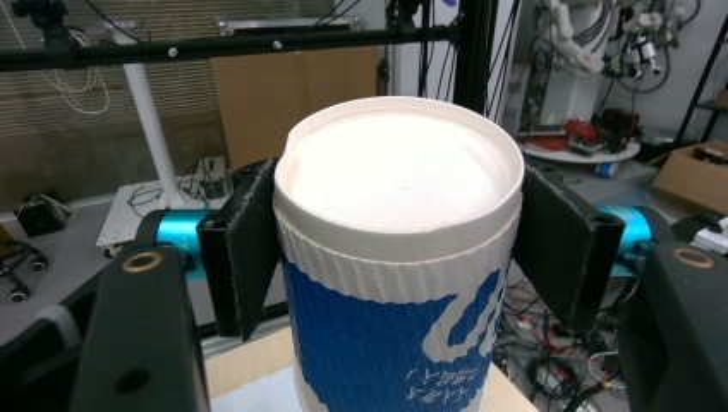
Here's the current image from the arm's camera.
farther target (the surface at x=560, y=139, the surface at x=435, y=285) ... the surface at x=560, y=139
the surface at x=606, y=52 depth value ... 7.9 ft
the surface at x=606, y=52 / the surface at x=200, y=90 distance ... 8.4 ft
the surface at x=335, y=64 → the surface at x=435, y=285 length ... 5.9 ft
